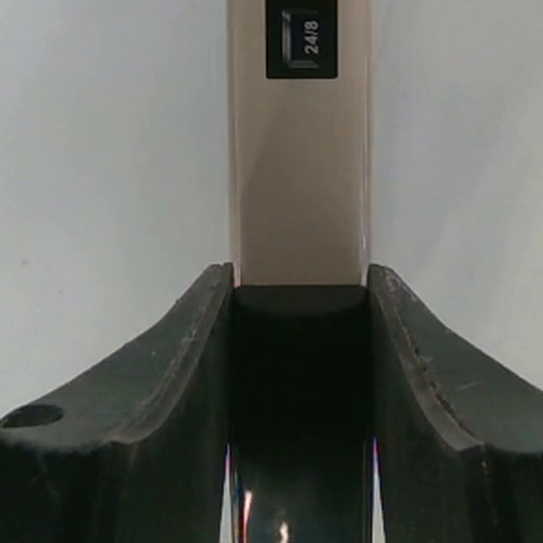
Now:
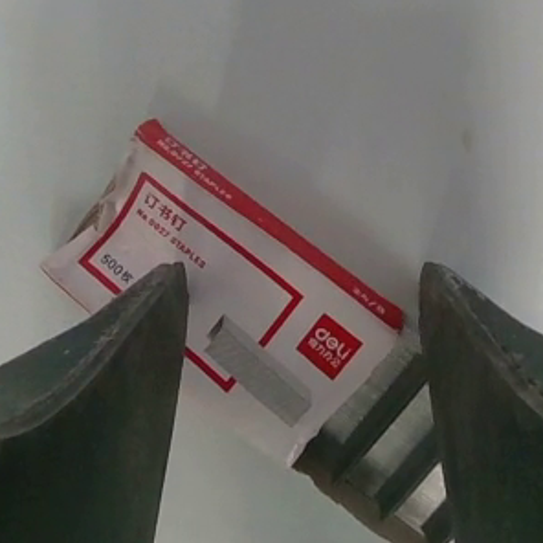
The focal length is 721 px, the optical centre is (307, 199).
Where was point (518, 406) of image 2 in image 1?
on the gripper
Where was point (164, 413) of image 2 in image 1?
on the gripper
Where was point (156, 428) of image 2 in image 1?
on the gripper
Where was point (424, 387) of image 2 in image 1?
on the gripper
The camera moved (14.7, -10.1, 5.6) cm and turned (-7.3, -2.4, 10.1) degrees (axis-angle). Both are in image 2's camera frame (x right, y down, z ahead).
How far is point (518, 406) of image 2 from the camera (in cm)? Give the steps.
Same point in image 1: it moves with the camera, so can't triangulate
Depth ≈ 7.9 cm
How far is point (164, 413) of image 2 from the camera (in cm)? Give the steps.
Same point in image 1: it moves with the camera, so can't triangulate
Depth ≈ 12.4 cm
